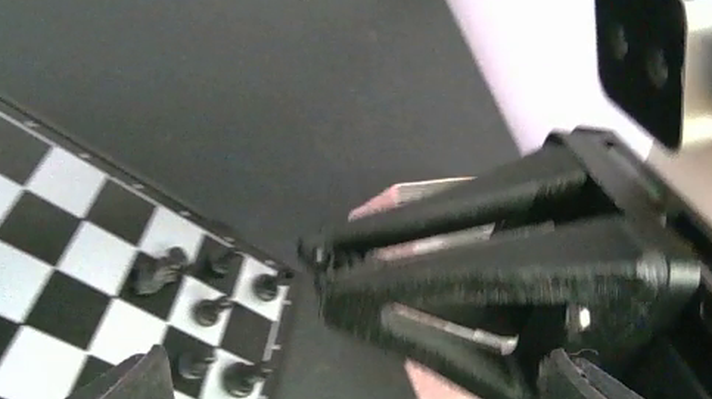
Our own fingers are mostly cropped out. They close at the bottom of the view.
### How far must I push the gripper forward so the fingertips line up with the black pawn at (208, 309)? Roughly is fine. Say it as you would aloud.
One hundred eighty-nine millimetres.

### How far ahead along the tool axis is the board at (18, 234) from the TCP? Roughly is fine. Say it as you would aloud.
One hundred sixty-seven millimetres.

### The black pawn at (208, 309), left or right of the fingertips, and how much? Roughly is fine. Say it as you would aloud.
Left: eighty-six millimetres.

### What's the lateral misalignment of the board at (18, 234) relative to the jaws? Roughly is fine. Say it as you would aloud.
Left: one hundred sixty-seven millimetres.

